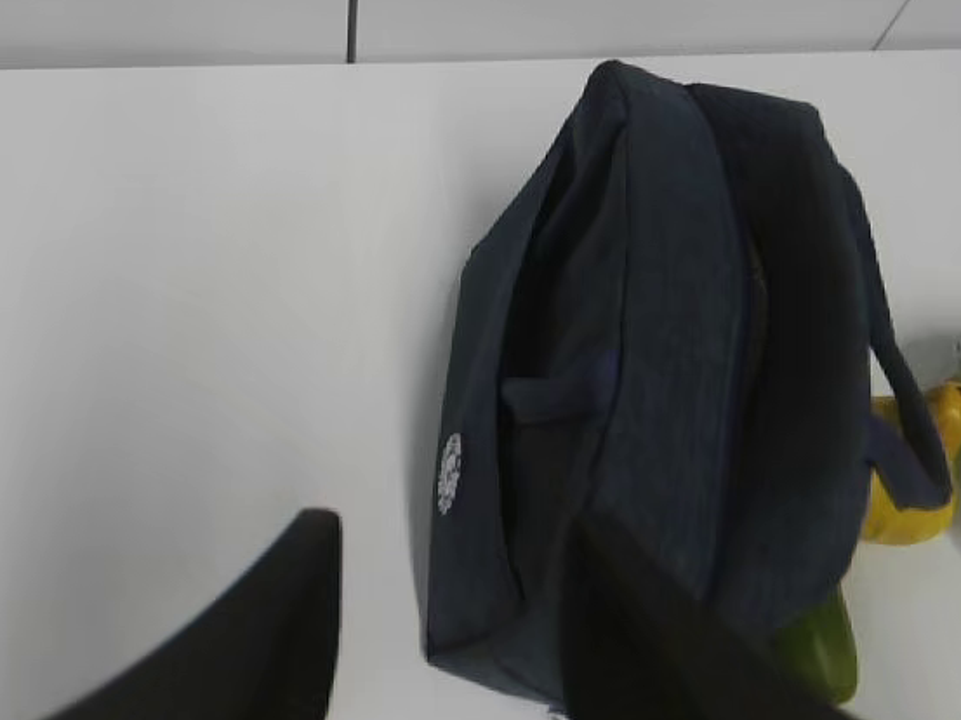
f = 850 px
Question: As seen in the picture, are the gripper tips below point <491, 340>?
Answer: Yes.

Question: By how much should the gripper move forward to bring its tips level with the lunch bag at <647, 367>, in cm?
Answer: Around 12.7 cm forward.

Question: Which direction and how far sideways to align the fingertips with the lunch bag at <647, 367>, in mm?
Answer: I'd say 57 mm to the right.

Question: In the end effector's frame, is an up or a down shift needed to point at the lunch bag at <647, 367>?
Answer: It's down.

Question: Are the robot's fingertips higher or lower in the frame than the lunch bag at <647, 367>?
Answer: The robot's fingertips are lower in the frame.

